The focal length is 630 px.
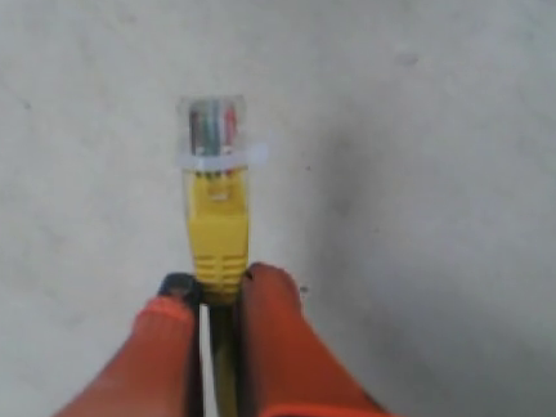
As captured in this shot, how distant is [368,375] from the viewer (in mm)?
176

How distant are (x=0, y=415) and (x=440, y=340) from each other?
0.438ft

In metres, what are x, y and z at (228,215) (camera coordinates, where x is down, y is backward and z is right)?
(0.001, -0.109, -0.009)

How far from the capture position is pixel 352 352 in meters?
0.17

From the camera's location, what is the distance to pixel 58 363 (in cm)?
18.8

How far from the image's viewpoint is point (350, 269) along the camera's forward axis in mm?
164

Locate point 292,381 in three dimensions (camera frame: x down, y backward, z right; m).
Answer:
(0.022, -0.084, 0.002)

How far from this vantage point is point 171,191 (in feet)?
0.53

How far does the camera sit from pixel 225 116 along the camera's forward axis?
0.10m

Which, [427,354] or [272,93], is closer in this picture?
[272,93]

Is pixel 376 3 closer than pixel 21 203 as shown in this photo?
Yes

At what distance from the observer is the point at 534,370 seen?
0.558 feet

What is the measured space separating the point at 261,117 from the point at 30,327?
0.309 ft

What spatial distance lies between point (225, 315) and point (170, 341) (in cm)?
2.6

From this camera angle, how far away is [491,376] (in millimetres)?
172

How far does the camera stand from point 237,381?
0.394 feet

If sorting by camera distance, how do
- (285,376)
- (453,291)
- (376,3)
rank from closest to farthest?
1. (285,376)
2. (376,3)
3. (453,291)

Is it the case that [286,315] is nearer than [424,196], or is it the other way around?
[286,315]

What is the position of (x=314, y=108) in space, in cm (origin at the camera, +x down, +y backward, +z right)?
(-2.3, -14.8, 0.9)

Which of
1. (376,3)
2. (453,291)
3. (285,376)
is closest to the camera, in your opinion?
(285,376)

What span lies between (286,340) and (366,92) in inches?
2.82

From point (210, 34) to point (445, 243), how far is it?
0.07 m

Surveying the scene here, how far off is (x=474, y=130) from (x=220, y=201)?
68 millimetres
